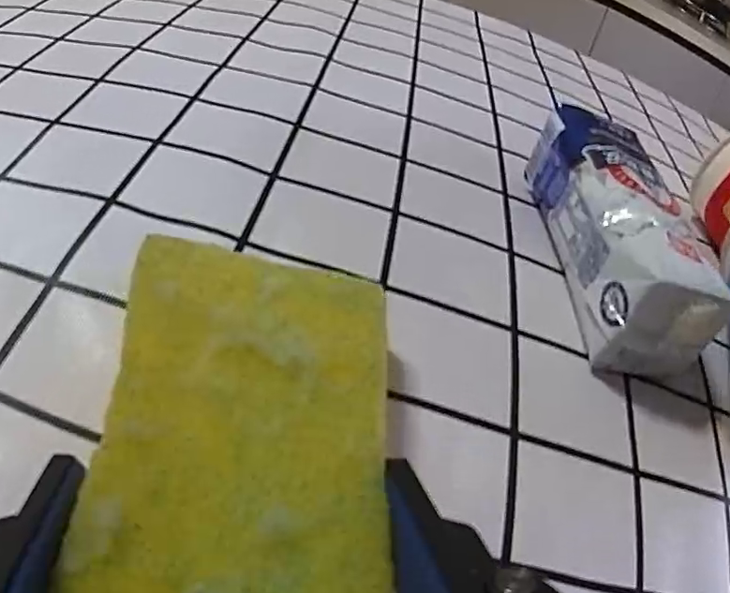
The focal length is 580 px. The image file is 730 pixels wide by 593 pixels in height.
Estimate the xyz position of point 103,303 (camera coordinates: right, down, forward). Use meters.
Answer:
(-0.069, 0.001, 0.140)

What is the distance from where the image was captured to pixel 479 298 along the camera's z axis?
18.4 centimetres

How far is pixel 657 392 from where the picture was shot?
0.182 meters

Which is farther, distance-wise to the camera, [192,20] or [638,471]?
[192,20]

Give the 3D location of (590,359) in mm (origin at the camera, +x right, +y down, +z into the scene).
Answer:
(75, 19, 177)

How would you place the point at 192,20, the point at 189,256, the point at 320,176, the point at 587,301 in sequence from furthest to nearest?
the point at 192,20 > the point at 320,176 > the point at 587,301 > the point at 189,256

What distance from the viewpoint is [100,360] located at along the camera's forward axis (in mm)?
129

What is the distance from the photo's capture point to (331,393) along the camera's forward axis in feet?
0.388

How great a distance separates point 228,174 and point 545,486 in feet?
0.464

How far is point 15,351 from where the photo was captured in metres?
0.122

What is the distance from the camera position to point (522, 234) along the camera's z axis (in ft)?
0.710

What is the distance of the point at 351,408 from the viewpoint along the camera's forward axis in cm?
11.7

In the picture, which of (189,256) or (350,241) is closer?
(189,256)

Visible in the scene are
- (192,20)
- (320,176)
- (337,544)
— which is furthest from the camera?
(192,20)

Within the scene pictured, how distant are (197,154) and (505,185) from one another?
128 millimetres

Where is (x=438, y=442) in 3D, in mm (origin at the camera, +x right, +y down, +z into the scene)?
(20, 37, 143)

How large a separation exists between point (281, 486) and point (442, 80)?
25.5cm

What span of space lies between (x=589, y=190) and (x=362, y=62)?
0.154m

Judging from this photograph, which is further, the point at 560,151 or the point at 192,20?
the point at 192,20

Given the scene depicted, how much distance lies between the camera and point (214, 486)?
0.099 metres

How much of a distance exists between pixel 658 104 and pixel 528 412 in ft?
1.213

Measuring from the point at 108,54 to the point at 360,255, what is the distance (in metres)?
0.162

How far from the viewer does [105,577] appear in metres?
0.082
